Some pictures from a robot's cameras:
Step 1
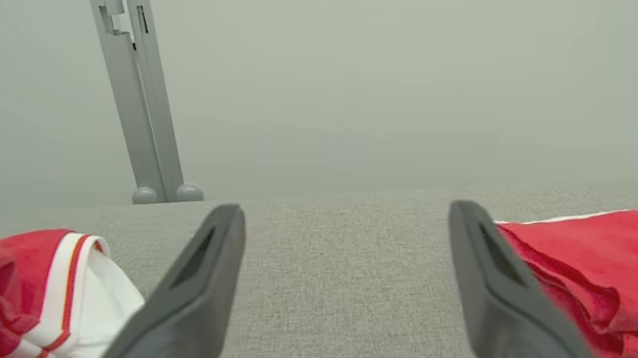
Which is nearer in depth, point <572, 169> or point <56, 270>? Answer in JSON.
{"answer": "point <56, 270>"}

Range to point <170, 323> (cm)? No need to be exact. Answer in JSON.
{"answer_cm": 8}

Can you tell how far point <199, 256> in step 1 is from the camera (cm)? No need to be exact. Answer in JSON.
{"answer_cm": 10}

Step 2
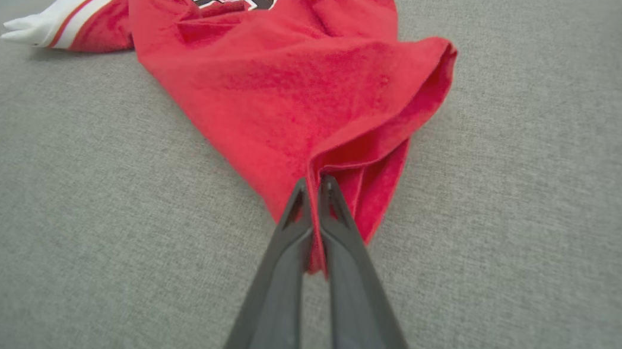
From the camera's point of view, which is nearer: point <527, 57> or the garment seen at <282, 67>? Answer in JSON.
{"answer": "garment seen at <282, 67>"}

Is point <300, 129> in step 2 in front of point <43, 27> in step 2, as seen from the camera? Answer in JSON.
{"answer": true}

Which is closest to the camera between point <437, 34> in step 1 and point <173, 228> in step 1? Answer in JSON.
{"answer": "point <173, 228> in step 1"}

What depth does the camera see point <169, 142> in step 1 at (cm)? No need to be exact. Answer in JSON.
{"answer_cm": 76}

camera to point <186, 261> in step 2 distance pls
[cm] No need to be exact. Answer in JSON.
{"answer_cm": 14}

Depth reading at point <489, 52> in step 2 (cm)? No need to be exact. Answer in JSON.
{"answer_cm": 19}

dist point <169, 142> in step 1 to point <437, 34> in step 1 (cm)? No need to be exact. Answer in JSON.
{"answer_cm": 41}

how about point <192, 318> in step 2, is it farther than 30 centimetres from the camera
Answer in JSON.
{"answer": false}

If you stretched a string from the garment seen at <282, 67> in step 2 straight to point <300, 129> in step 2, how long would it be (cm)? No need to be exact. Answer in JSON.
{"answer_cm": 3}

